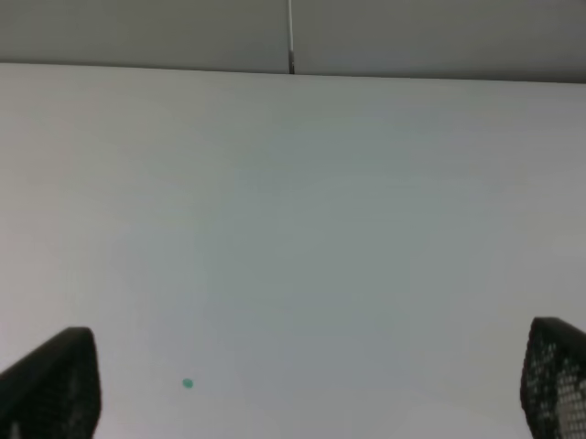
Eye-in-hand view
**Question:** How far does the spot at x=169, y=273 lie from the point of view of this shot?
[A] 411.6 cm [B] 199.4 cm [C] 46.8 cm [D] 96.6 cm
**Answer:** C

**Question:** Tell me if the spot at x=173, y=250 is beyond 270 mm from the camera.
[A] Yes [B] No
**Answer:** A

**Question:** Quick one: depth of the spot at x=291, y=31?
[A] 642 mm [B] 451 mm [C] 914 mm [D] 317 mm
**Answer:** A

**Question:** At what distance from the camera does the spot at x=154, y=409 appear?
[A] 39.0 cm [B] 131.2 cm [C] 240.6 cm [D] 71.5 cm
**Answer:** A

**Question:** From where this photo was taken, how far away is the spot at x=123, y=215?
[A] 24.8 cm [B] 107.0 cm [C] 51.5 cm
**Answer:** C

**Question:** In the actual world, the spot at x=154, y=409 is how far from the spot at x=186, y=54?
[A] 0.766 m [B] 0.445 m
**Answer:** B

